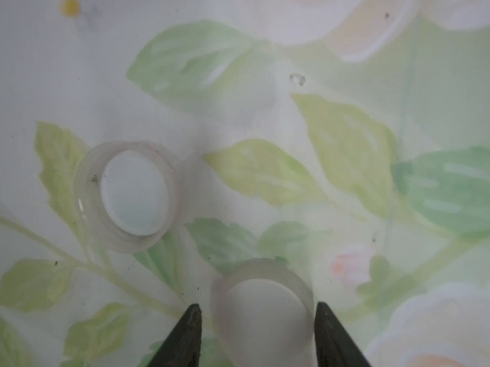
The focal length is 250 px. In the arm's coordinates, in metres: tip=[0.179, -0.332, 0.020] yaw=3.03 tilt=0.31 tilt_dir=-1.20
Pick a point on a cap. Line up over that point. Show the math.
Cap: pixel (266, 331)
Where the gripper would land: (260, 318)
Gap right in the image ~ 0.002 m
Gap up in the image ~ -0.004 m
Image right, in the arm's axes = (cos(yaw), sin(yaw)) = (cos(3.03), sin(3.03)) = (-0.994, 0.111)
Image up, in the arm's axes = (-sin(yaw), cos(yaw)) = (-0.111, -0.994)
Move = gap right * image right + gap up * image up = 0.002 * (-0.994, 0.111) + (-0.004) * (-0.111, -0.994) = (-0.002, 0.004) m
New position = tip + move = (0.179, -0.332) + (-0.002, 0.004) = (0.177, -0.328) m
Length of the move = sqrt((-0.002)**2 + 0.004**2) = 0.004 m
Already lined up (within 0.02 m)? 0.004 < 0.02, so yes
